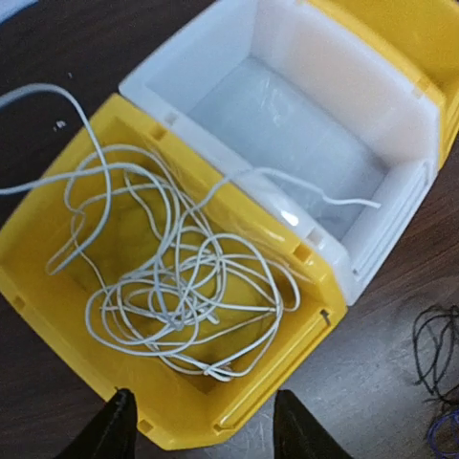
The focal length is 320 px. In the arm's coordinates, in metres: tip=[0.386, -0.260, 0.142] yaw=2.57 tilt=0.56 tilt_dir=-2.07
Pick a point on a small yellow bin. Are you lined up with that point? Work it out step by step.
Small yellow bin: at (185, 411)
Where the gripper would land: (211, 339)
Error right in the picture ≈ -0.014 m
Error up in the picture ≈ -0.037 m
Picture right, in the arm's axes = (cos(yaw), sin(yaw)) = (cos(2.57), sin(2.57)) = (-0.841, 0.541)
Picture up, in the arm's axes = (-sin(yaw), cos(yaw)) = (-0.541, -0.841)
Move = error right × picture right + error up × picture up = -0.014 × (-0.841, 0.541) + (-0.037) × (-0.541, -0.841) = (0.032, 0.024) m
Goal = tip + move = (0.386, -0.260) + (0.032, 0.024) = (0.418, -0.236) m
Distance to move = √(0.032² + 0.024²) = 0.040 m
Lined up (within 0.02 m)? 0.040 ≥ 0.02, so no
